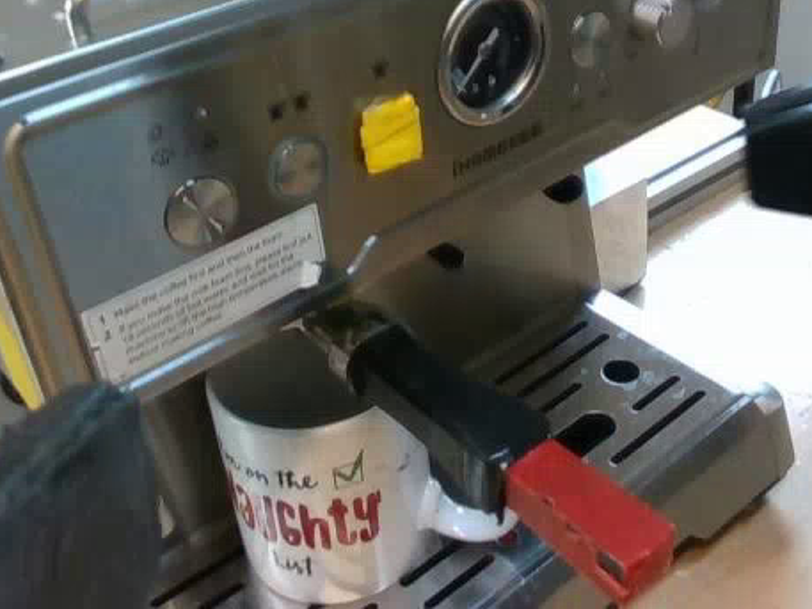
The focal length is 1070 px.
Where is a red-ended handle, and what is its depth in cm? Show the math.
Pixel: (596, 524)
Edge pixels: (516, 461), (659, 575)
Apparent span = √((659 - 516)² + (575 - 461)²) = 183 px
True span ≈ 4.9 cm
Depth = focal length × true span / apparent span = 1070 × 4.9 / 183 = 28.7 cm
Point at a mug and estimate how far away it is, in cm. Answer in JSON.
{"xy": [334, 492], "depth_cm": 40.1}
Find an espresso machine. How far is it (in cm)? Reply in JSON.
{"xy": [237, 80], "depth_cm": 26.8}
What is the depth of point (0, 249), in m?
0.243
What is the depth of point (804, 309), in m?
0.669
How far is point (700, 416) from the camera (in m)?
0.513
